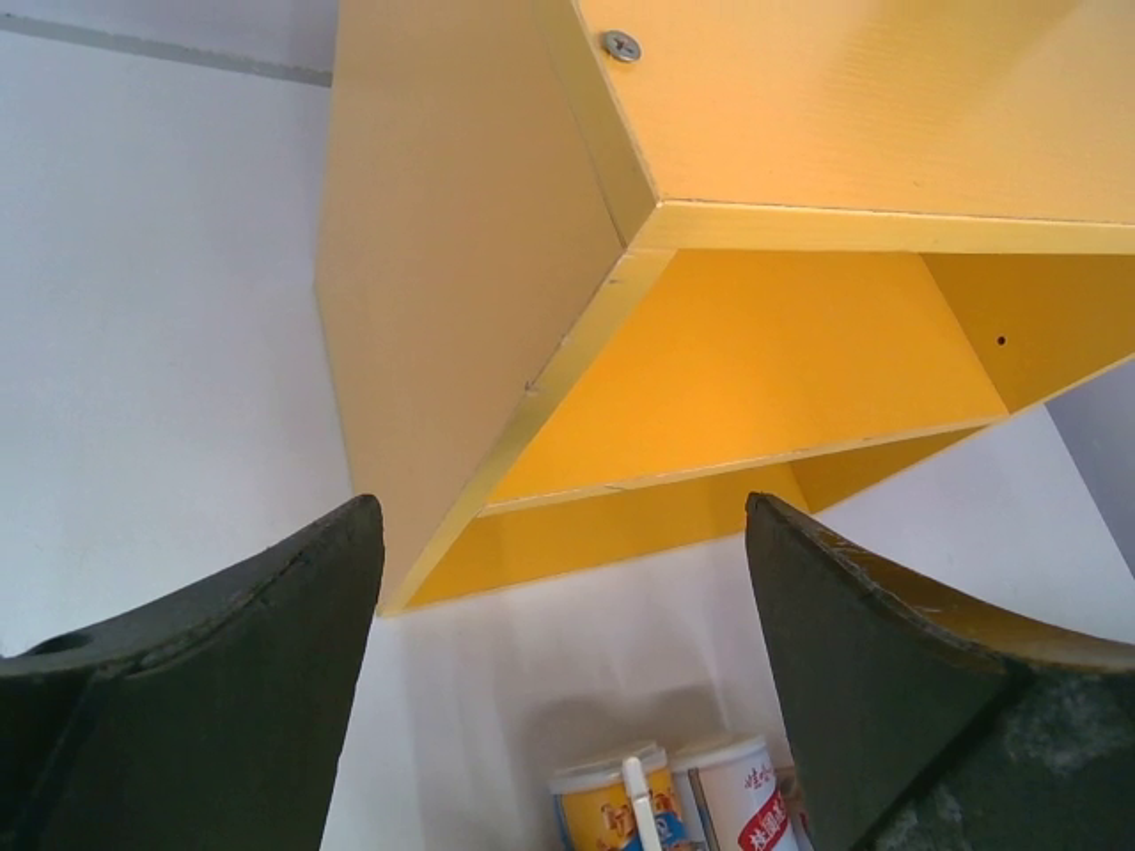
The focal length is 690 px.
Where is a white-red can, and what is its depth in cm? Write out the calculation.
Location: (731, 798)
Edge pixels: (686, 813), (777, 788)
Size in pixels = √((777 - 686)² + (813 - 788)²) = 94 px
Real size ≈ 5.2 cm
Depth = focal length · real size / size in pixels = 690 · 5.2 / 94 = 38.2 cm
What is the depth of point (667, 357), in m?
0.315
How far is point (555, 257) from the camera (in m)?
0.148
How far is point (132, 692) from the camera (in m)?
0.066
